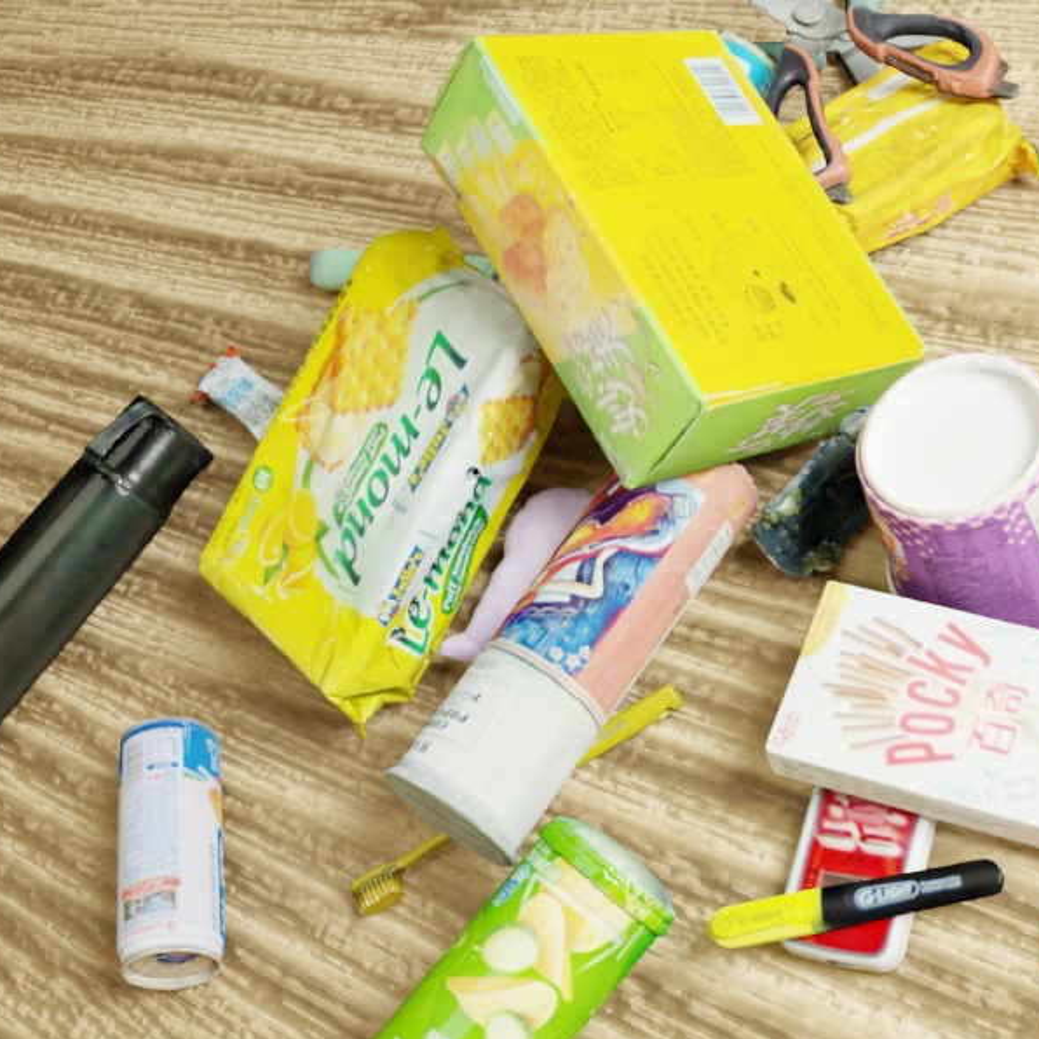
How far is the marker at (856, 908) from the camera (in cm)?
65.3
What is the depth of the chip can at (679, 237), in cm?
87.1
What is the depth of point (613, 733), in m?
0.766
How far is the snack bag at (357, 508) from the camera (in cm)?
84.0
